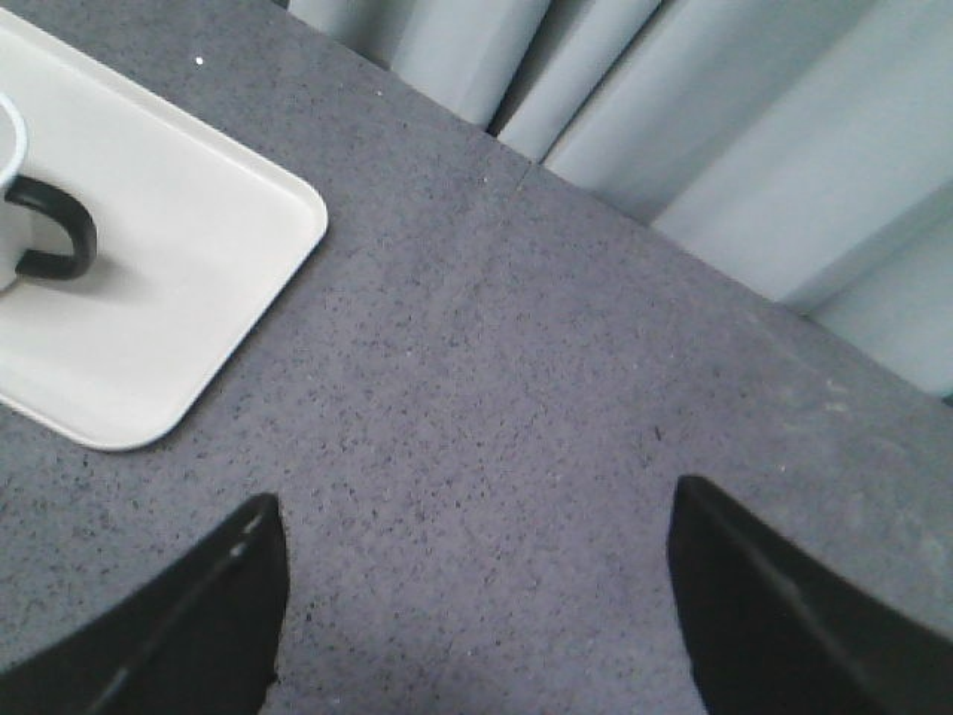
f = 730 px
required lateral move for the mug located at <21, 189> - Left.
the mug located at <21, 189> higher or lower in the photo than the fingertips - Higher.
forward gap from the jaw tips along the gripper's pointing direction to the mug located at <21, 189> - 238 millimeters.
